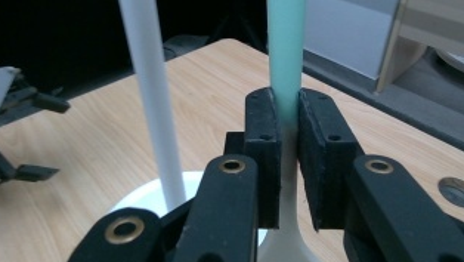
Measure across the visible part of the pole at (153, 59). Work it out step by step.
Real size ≈ 2.1 cm
Edge pixels: (131, 65), (165, 57)
Size in the image = √((165 - 131)² + (65 - 57)²) = 35 px
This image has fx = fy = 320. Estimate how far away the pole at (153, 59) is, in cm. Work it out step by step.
Depth = focal length × real size / size in the image = 320 × 2.1 / 35 = 19.2 cm
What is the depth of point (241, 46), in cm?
73.8
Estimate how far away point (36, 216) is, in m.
0.375
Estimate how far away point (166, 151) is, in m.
0.241
